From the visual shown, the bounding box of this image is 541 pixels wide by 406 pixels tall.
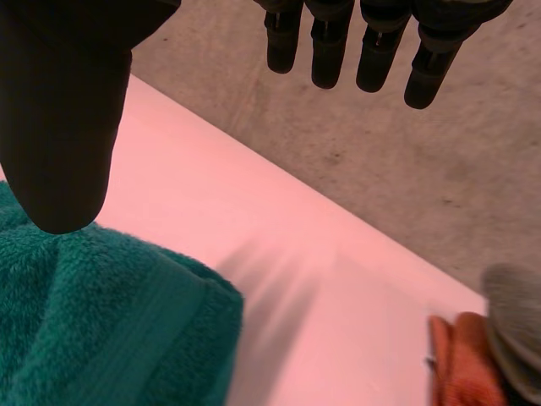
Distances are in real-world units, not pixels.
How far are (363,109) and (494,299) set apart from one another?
0.370 m

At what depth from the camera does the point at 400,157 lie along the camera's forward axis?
0.565 metres

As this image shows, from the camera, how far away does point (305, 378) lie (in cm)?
25.2

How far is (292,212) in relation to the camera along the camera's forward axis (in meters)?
0.493

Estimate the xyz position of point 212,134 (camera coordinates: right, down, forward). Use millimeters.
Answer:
(-103, -122, 623)

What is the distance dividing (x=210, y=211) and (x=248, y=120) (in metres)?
0.312

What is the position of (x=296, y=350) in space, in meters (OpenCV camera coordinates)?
(0.024, 0.123, 0.272)

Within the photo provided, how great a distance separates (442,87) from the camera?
0.515m

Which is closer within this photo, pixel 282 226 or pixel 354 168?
pixel 282 226

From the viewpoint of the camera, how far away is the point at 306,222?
488 mm

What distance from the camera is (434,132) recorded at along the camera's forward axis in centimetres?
53.6

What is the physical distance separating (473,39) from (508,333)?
421 millimetres

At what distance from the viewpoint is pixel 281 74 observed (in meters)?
0.605

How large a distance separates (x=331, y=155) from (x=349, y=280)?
275 millimetres

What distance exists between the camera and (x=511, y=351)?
0.892ft

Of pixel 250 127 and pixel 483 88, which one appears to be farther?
pixel 250 127

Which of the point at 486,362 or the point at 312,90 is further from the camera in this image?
the point at 312,90
